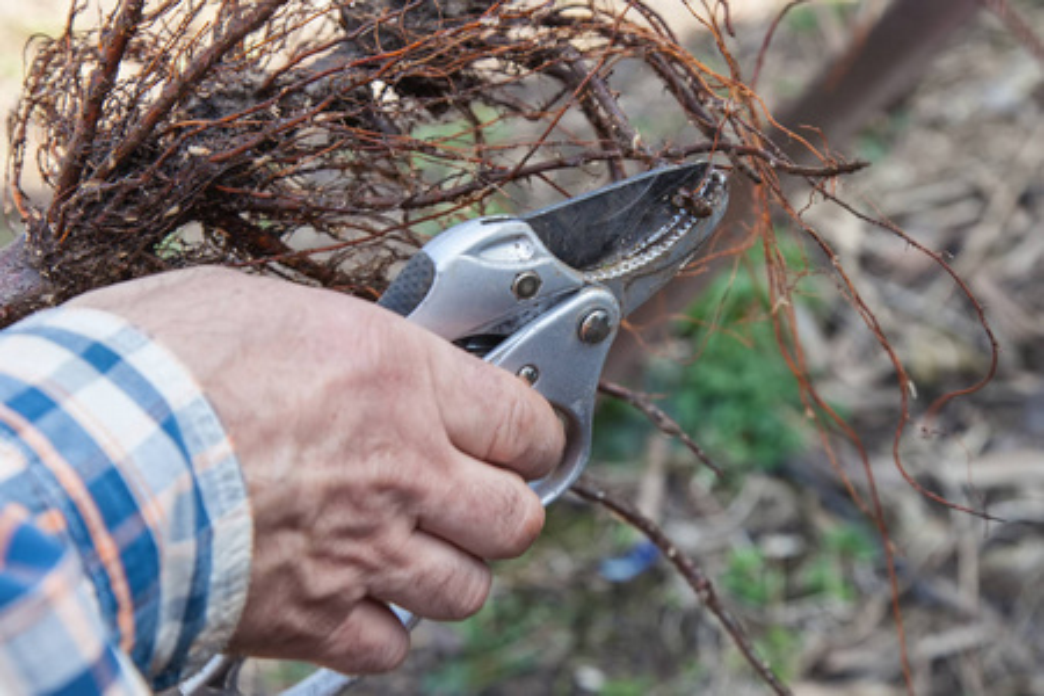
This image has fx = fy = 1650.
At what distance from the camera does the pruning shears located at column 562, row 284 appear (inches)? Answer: 17.5 inches
